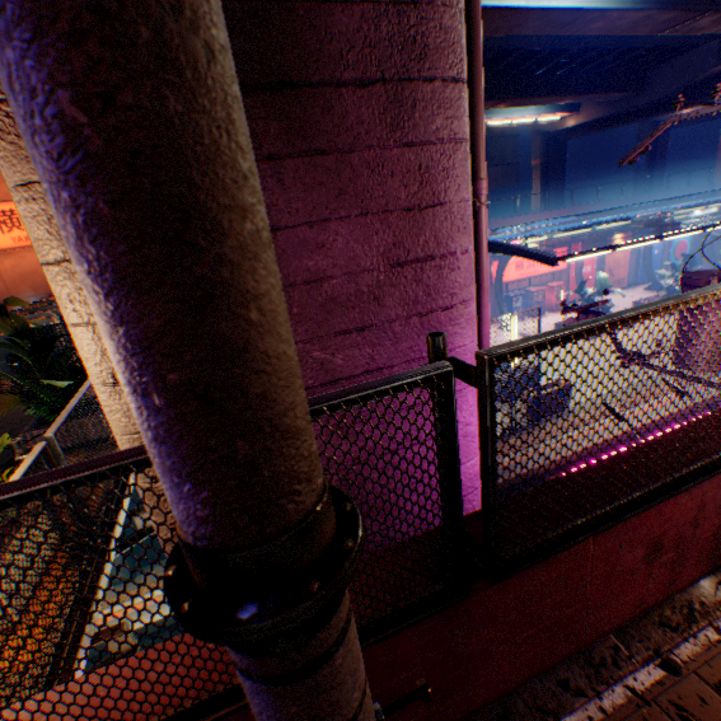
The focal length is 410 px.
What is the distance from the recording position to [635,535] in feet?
7.70

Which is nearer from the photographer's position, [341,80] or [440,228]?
[341,80]

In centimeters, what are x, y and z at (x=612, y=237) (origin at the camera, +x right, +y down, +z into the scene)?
(1967, -956, 3149)

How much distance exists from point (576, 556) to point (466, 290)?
213cm

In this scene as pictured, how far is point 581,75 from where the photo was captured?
2623 centimetres

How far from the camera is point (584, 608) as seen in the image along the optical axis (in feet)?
7.79

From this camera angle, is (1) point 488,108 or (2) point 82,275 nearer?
(2) point 82,275

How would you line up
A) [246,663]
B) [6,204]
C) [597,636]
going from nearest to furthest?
[246,663]
[597,636]
[6,204]

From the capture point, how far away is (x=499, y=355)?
5.02 feet

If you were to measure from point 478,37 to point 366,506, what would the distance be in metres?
4.02

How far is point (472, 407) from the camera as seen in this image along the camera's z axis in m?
3.83

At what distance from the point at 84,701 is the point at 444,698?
5.73ft

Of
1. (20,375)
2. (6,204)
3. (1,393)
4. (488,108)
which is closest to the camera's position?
(1,393)

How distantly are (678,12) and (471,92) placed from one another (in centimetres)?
1821

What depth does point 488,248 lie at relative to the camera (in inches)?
651

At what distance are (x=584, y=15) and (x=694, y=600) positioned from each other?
706 inches

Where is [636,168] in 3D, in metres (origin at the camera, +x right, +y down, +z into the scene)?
(29.86, -20.65, 43.84)

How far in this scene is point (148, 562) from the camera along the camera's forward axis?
12.2 meters

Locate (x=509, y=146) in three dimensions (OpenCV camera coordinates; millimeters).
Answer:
(17895, -25454, 49225)

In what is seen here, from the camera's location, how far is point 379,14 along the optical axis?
8.70 feet

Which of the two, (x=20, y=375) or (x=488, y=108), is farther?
(x=488, y=108)

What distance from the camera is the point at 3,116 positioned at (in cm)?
224

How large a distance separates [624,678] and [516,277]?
2968 cm
